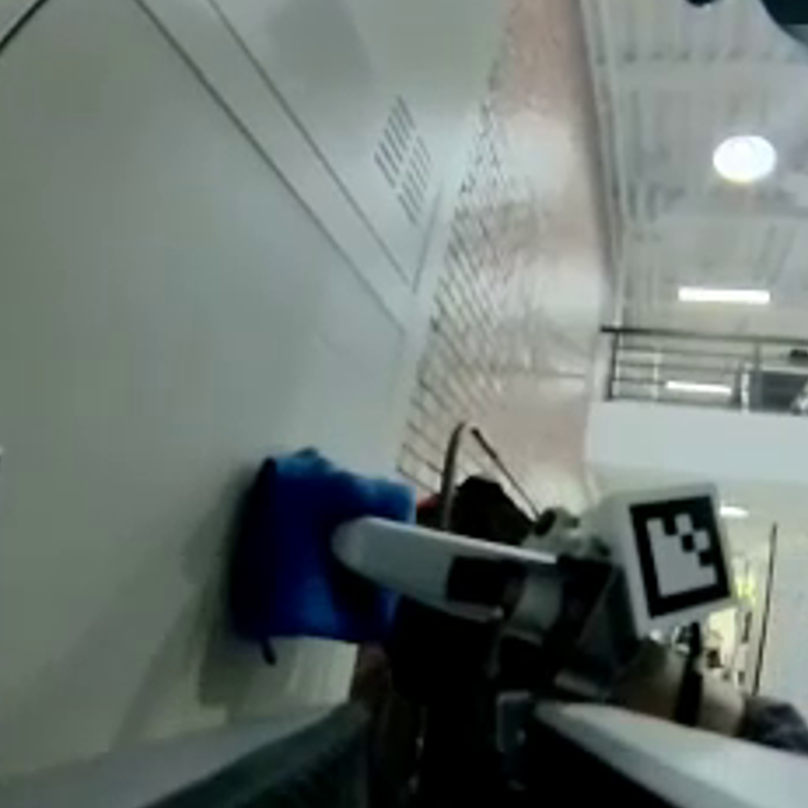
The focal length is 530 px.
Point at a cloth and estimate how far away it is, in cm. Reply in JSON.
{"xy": [295, 550], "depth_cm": 21.7}
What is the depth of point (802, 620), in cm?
312.3
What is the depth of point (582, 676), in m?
0.214
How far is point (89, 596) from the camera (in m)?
0.146
